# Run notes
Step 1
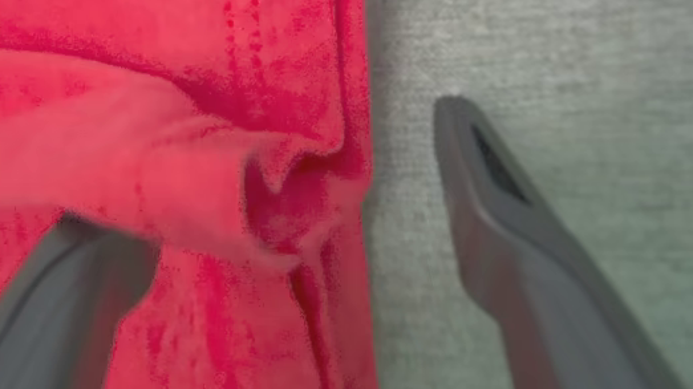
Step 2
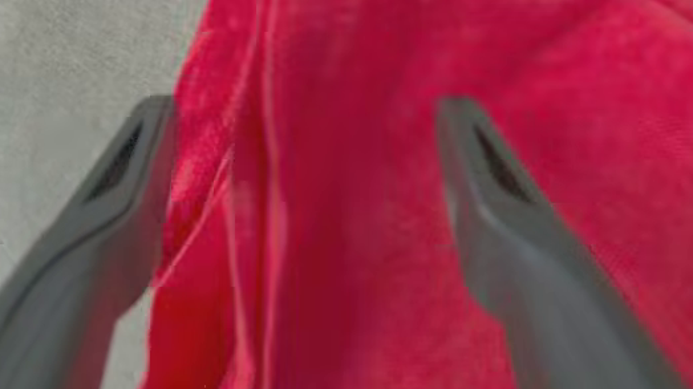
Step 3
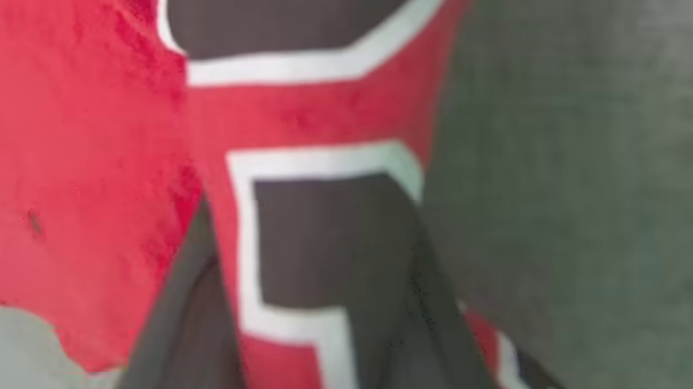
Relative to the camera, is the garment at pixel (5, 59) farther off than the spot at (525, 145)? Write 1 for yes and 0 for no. 1
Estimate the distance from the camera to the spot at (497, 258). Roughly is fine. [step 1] 8 cm
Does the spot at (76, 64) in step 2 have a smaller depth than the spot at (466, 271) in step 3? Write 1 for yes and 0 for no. 0
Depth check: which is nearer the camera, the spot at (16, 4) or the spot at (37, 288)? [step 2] the spot at (37, 288)
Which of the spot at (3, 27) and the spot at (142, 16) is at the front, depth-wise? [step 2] the spot at (142, 16)
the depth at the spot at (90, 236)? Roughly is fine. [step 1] 8 cm
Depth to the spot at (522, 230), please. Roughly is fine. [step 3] 12 cm
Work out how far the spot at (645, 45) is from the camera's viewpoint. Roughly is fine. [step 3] 9 cm
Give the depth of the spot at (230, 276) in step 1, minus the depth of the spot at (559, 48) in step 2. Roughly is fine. -3 cm
